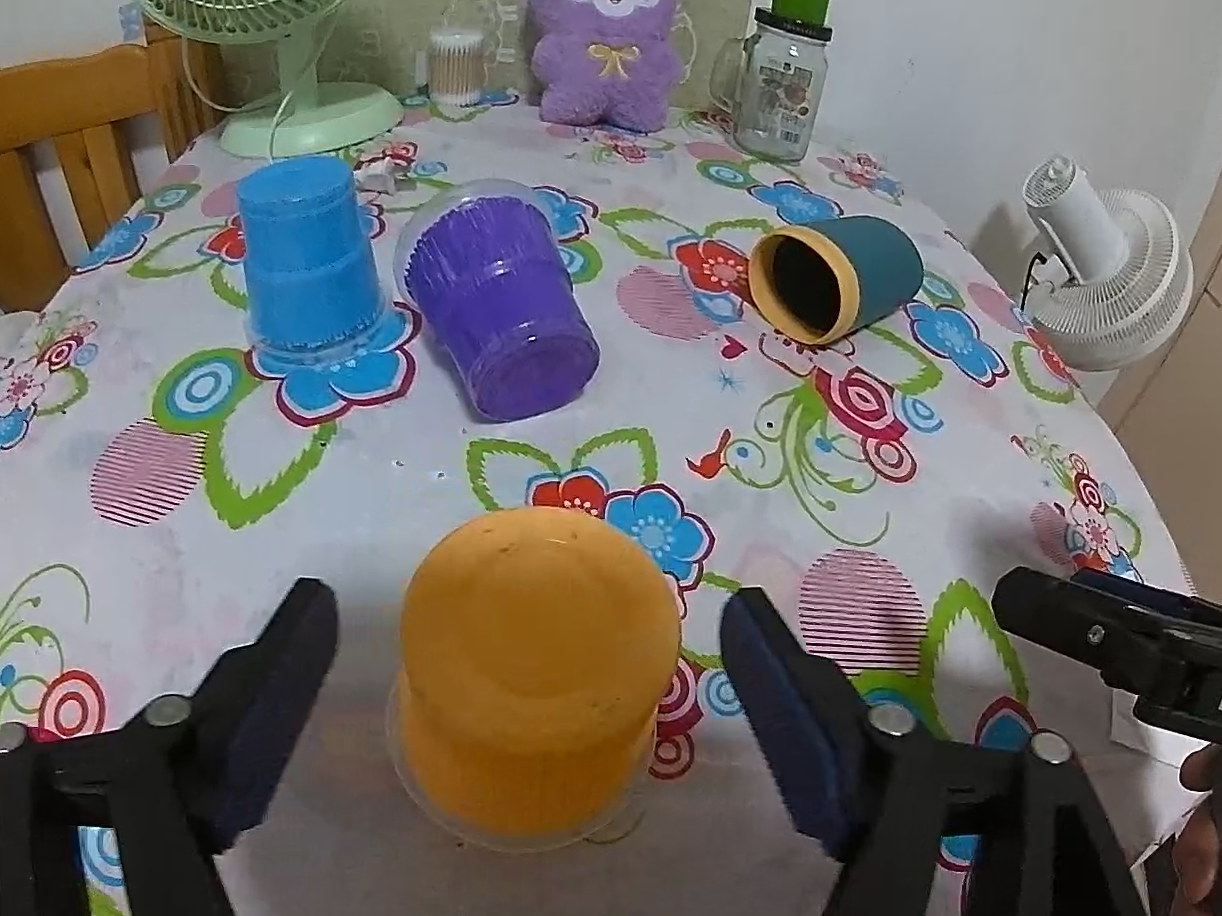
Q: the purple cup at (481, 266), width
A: About 6 cm, judging by the image.
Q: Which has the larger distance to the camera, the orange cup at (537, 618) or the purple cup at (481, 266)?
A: The purple cup is the more distant one.
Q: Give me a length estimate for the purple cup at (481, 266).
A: 10 cm.
